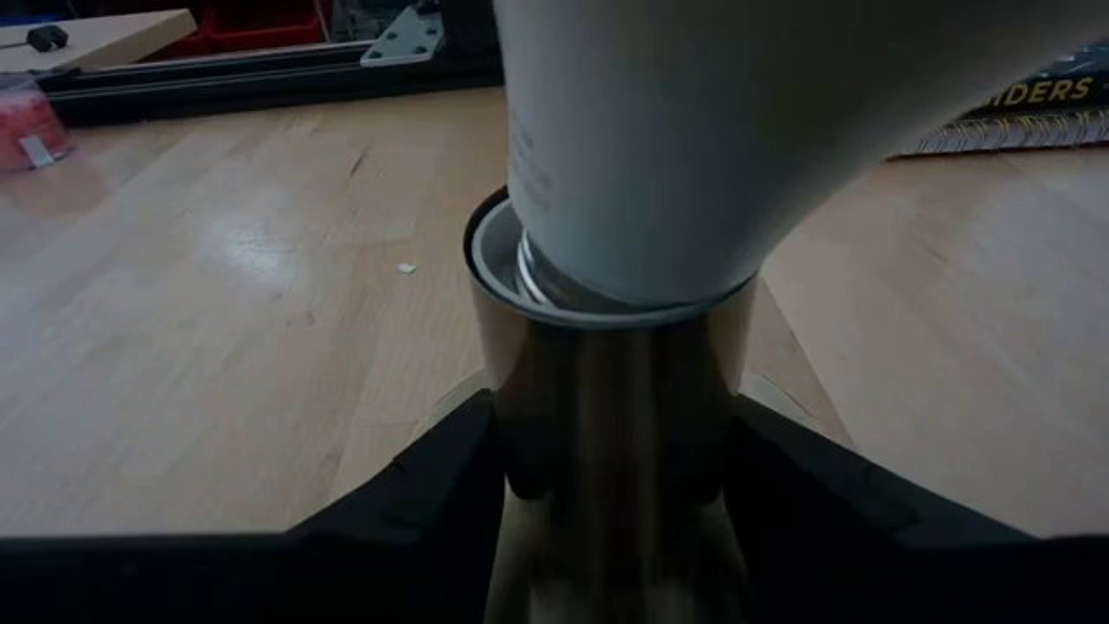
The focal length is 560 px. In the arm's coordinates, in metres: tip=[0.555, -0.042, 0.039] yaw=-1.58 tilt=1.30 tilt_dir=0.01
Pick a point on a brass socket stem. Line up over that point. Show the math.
Brass socket stem: pixel (607, 434)
Where the gripper would land: (612, 515)
Error right in the image ≈ -0.002 m
Error up in the image ≈ -0.026 m, ignoring height (the point only appears above the landing spot because of the viewpoint)
Image right, in the arm's axes = (cos(yaw), sin(yaw)) = (cos(-1.58), sin(-1.58)) = (-0.009, -1.000)
Image up, in the arm's axes = (-sin(yaw), cos(yaw)) = (1.000, -0.009)
Move = error right · image right + error up · image up = -0.002 · (-0.009, -1.000) + (-0.026) · (1.000, -0.009) = (-0.026, 0.002) m
Goal = tip + move = (0.555, -0.042) + (-0.026, 0.002) = (0.529, -0.040) m
Distance to move = √((-0.026)² + 0.002²) = 0.026 m
Already lined up (within 0.02 m)? 0.026 ≥ 0.02, so no
